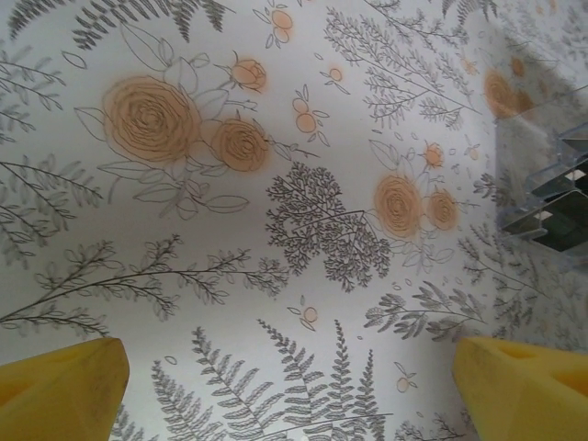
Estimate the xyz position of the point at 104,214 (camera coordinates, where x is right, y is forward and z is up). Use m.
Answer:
(-0.076, 0.140, 0.003)

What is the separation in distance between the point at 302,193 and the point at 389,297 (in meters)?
0.079

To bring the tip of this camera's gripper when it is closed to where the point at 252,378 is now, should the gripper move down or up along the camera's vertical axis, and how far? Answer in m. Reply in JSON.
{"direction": "down", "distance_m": 0.035}

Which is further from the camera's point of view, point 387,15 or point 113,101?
point 387,15

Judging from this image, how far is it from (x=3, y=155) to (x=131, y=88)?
5.5 cm

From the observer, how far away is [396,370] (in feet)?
0.658

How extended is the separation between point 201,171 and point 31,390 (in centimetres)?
11.2

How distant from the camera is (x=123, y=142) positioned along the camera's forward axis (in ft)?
0.485

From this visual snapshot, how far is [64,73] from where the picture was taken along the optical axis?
14.1cm

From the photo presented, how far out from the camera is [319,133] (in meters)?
0.201

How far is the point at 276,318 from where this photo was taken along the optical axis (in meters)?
0.169

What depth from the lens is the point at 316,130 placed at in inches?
7.89

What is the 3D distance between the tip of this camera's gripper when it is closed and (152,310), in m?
0.077

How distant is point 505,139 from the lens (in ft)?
0.994

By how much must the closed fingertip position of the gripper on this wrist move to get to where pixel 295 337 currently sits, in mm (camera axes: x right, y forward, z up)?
(-3, 79, -22)

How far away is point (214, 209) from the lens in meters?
0.163

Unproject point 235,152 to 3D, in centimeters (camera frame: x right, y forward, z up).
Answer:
(-3.0, 17.3, 3.3)

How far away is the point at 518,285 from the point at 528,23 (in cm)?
27.7

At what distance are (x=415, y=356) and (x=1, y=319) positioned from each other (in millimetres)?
197

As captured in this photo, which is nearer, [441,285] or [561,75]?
[441,285]

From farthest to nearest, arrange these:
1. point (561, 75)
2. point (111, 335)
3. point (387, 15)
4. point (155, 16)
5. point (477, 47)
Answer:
point (561, 75) > point (477, 47) > point (387, 15) > point (155, 16) > point (111, 335)

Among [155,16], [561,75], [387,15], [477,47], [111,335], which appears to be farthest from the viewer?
[561,75]

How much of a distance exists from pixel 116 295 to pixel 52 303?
0.81 inches

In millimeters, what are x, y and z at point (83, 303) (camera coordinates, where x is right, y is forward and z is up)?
(-79, 131, -31)

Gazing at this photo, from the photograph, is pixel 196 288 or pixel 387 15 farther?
pixel 387 15

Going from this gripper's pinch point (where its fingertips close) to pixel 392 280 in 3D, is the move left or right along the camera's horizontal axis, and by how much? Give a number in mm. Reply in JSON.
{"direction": "right", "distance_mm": 54}

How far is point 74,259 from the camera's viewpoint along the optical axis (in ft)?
0.433
